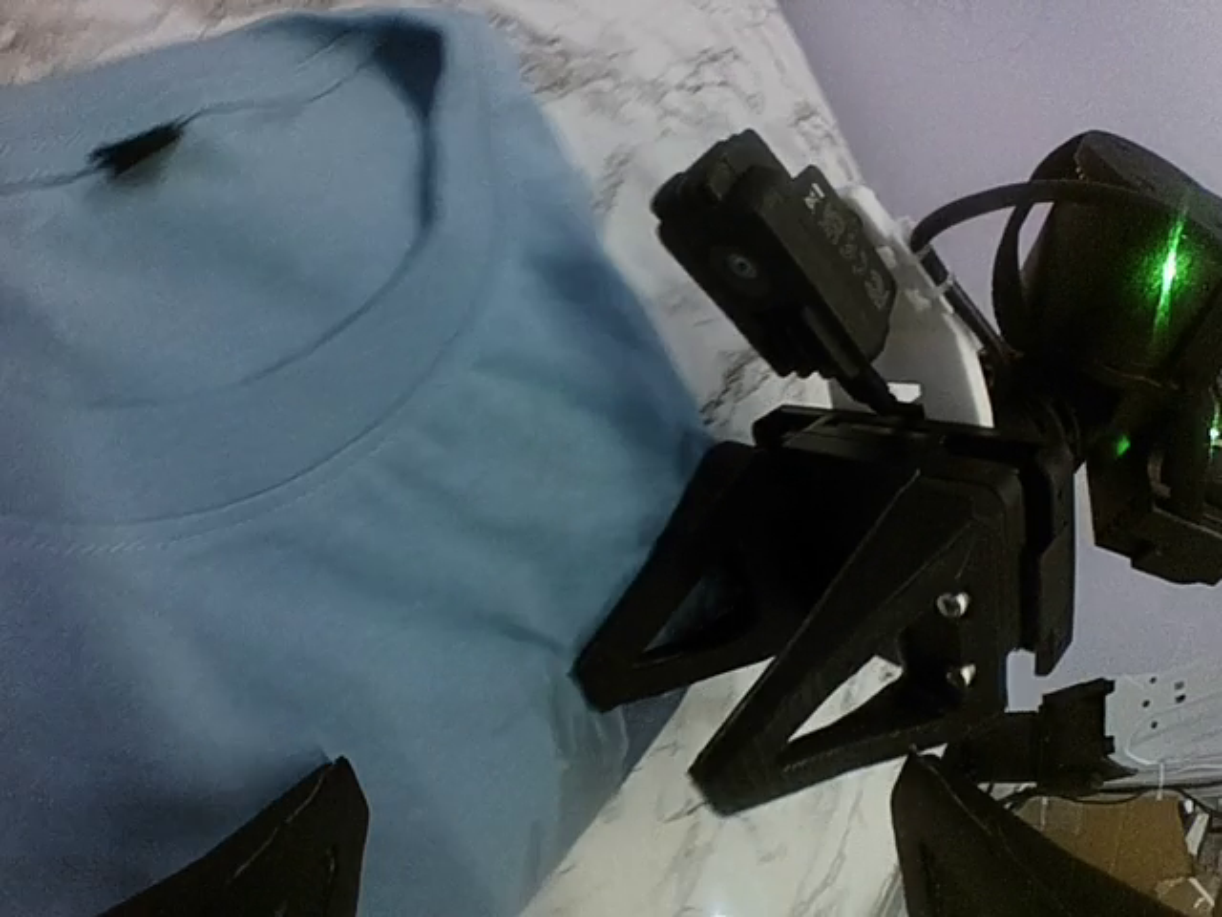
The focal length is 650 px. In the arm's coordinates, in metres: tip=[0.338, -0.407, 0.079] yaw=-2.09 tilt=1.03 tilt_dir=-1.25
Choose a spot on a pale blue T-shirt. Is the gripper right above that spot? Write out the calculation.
Pale blue T-shirt: pixel (350, 428)
Where the gripper would land: (475, 768)
Gap right in the picture ≈ -0.030 m
Gap up in the picture ≈ 0.067 m
Picture right, in the arm's axes = (cos(yaw), sin(yaw)) = (cos(-2.09), sin(-2.09)) = (-0.496, -0.868)
Picture up, in the arm's axes = (-sin(yaw), cos(yaw)) = (0.868, -0.496)
Move = gap right × picture right + gap up × picture up = -0.030 × (-0.496, -0.868) + 0.067 × (0.868, -0.496) = (0.073, -0.007) m
New position = tip + move = (0.338, -0.407) + (0.073, -0.007) = (0.411, -0.414) m
Distance to move = √(0.073² + (-0.007)²) = 0.073 m
Lined up (within 0.02 m)? 0.073 ≥ 0.02, so no
